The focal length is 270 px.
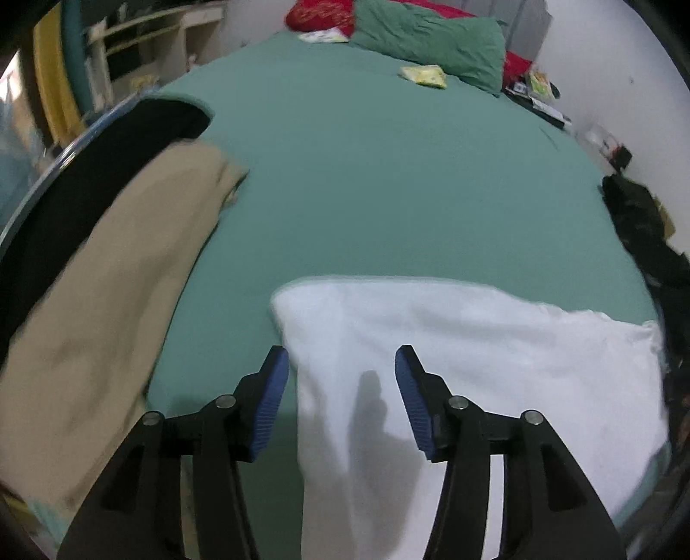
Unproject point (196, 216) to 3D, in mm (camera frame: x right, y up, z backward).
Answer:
(-105, 47, -166)

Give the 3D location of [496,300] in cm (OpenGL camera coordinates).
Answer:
(12.2, -1.5, -18.6)

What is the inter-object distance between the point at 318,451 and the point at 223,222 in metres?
0.179

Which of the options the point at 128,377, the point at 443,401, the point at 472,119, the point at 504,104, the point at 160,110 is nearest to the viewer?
the point at 443,401

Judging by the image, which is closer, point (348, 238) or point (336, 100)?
point (348, 238)

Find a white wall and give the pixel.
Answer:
[604, 64]

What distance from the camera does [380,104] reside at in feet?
1.224

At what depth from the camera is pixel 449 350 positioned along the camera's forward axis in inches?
6.26

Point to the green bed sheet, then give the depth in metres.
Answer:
(388, 181), 0.255 metres

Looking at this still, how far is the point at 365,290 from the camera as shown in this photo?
6.65 inches

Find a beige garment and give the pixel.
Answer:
(108, 309)

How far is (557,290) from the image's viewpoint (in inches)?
8.73

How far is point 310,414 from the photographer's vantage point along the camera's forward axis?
132 mm

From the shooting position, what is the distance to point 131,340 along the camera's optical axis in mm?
118

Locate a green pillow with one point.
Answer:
(431, 39)

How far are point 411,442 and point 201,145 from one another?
268 millimetres

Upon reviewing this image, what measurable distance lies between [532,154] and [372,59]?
1.863ft

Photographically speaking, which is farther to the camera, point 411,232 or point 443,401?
point 411,232

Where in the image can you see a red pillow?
(319,15)

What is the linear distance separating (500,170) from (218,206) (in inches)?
15.04

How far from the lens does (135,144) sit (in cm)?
12.9

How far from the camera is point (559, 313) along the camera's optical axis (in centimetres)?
19.4
